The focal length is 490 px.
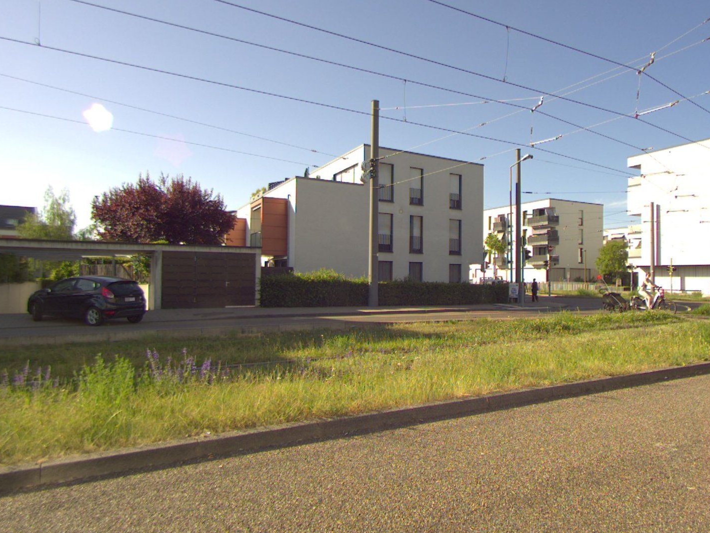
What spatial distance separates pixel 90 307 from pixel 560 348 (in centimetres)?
1335

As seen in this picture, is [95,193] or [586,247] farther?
[586,247]

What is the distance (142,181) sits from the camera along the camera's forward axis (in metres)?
31.5

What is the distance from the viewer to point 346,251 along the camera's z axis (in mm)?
28577

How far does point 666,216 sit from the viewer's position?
55.6m

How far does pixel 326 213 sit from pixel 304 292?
20.8 feet

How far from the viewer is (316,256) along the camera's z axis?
27.6 metres

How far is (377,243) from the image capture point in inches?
1170

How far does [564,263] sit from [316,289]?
62.0m

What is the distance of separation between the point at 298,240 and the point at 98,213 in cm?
1330

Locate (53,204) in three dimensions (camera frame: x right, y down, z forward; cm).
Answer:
(-3111, -614, 5288)

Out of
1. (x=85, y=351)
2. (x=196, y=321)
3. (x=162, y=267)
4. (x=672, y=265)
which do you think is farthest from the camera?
(x=672, y=265)

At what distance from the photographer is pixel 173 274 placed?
821 inches

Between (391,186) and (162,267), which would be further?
(391,186)

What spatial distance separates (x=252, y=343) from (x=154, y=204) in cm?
2036

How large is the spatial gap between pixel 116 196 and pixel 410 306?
59.7ft

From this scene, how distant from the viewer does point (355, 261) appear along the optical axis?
94.7 feet

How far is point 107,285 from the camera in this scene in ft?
49.8

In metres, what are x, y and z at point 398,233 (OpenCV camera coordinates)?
(2.74, -1.93, 30.27)

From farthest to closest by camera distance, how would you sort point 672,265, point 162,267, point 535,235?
1. point 535,235
2. point 672,265
3. point 162,267

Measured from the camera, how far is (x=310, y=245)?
2747 cm

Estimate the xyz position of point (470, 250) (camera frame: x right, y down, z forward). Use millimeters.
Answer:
(7889, -1029, 33096)

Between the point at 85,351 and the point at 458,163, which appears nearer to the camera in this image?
the point at 85,351
